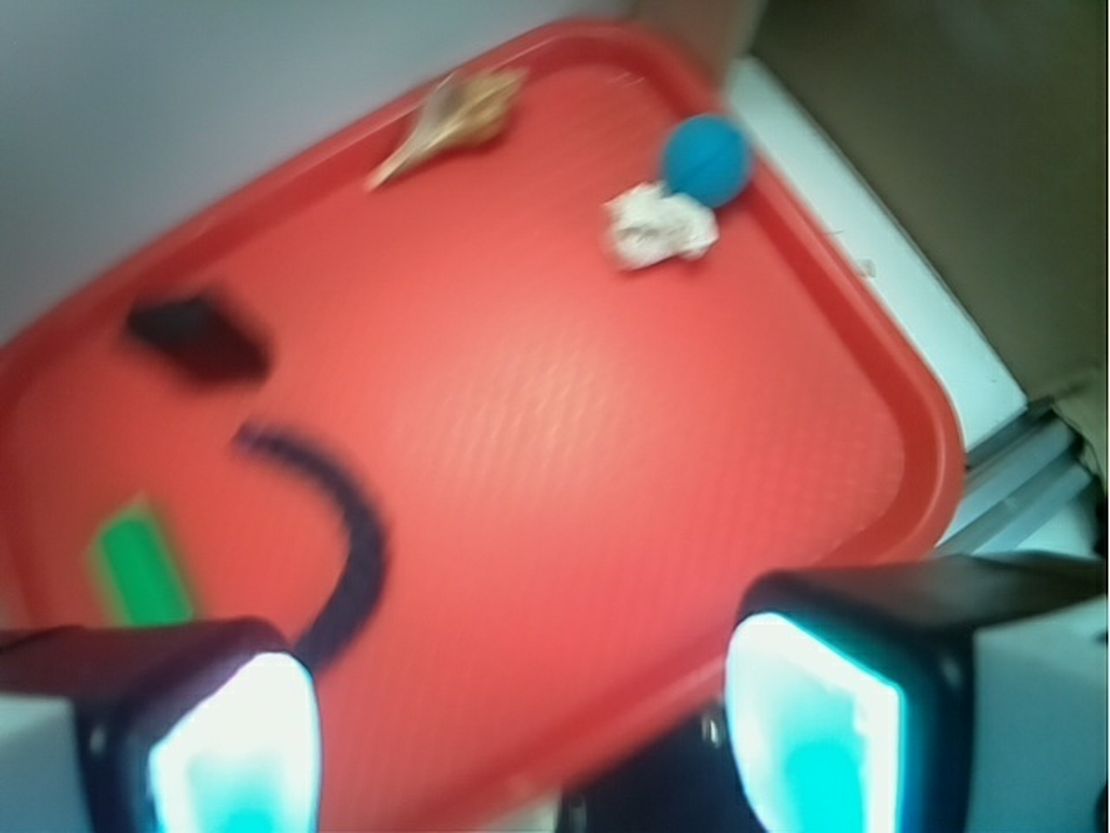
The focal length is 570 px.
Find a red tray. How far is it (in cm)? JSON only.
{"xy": [592, 443], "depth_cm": 24.9}
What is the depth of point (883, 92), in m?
0.241
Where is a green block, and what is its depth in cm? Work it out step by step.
Location: (144, 590)
Edge pixels: (103, 591), (174, 555)
Size in pixels = sqrt((174 - 103)^2 + (591 - 555)^2) = 80 px
Real size ≈ 3.5 cm
Distance from the camera = focal length * real size / size in pixels = 570 * 3.5 / 80 = 24.9 cm
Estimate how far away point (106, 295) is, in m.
0.271
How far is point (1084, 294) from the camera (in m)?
0.202
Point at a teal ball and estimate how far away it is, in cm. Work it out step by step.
Location: (706, 155)
Edge pixels: (667, 143), (749, 175)
Size in pixels = sqrt((749 - 667)^2 + (175 - 143)^2) = 88 px
Real size ≈ 3.8 cm
Distance from the camera = focal length * real size / size in pixels = 570 * 3.8 / 88 = 24.6 cm
